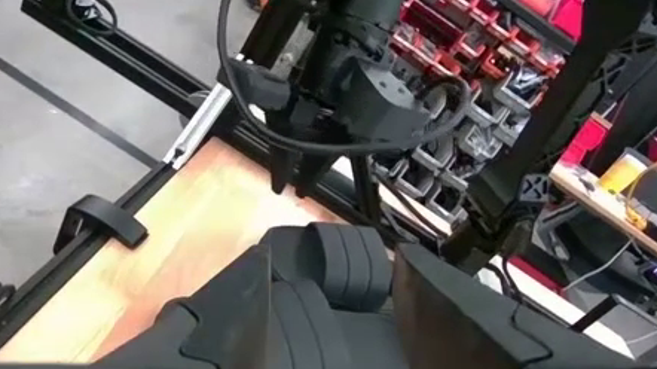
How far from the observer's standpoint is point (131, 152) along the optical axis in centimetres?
181.9

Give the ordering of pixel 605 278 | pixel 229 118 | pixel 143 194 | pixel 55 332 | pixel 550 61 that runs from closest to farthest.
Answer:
pixel 55 332, pixel 143 194, pixel 229 118, pixel 550 61, pixel 605 278

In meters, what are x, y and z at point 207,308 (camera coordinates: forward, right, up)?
(0.071, -0.018, -0.019)

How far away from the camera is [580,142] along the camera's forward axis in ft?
7.614

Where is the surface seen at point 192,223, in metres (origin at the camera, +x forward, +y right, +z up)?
(0.444, -0.129, -0.037)

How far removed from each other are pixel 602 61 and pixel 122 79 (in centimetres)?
212.9

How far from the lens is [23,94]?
1.691 metres

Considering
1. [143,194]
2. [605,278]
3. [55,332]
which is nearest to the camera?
[55,332]

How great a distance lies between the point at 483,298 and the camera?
7.8 centimetres

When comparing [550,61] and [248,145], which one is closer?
[248,145]

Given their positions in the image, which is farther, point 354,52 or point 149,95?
point 149,95

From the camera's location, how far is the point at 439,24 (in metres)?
2.162

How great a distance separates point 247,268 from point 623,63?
0.513m

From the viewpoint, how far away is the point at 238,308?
7.1 centimetres

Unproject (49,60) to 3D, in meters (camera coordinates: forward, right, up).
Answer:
(1.964, -1.209, 0.538)

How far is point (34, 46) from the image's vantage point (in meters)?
1.976

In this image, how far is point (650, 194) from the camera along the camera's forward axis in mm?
2663

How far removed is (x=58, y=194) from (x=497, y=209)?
4.465 feet

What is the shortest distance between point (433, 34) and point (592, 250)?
57.73 inches

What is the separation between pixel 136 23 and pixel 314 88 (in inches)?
104.69

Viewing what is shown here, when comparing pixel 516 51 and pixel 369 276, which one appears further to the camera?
pixel 516 51

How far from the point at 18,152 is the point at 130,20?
4.726 ft

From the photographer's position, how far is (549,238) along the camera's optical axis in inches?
115.21
